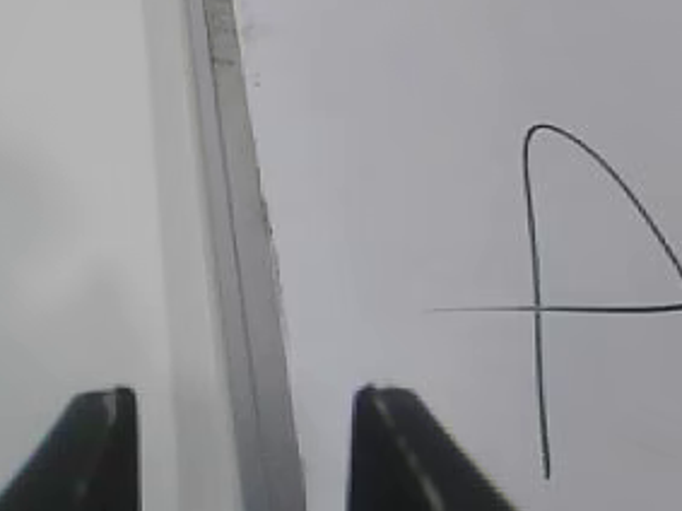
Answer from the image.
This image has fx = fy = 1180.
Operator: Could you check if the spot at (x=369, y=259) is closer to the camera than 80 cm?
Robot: Yes.
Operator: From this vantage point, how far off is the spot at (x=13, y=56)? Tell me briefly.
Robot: Close to 42.5 cm.
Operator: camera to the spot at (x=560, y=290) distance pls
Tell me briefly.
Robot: 38.1 cm, roughly.
